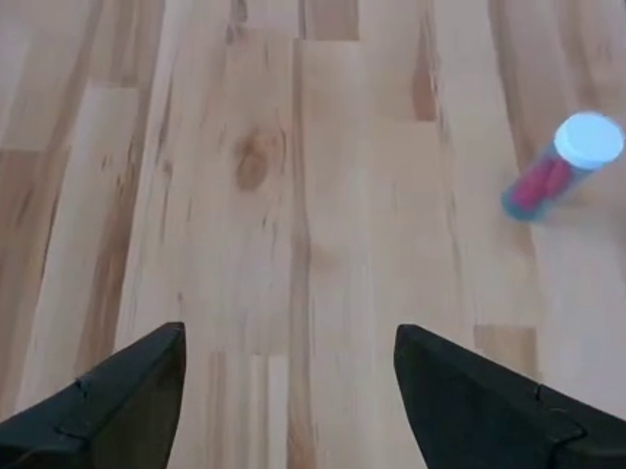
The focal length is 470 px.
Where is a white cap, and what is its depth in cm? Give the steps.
Pixel: (588, 137)
Endpoints: (567, 119), (611, 162)
Size in the image = sqrt((611 - 567)^2 + (162 - 119)^2) = 62 px
Actual size ≈ 2.7 cm
Distance = focal length * actual size / size in the image = 470 * 2.7 / 62 = 20.5 cm
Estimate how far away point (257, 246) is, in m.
0.257
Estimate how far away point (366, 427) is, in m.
0.223
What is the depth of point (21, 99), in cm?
29.7
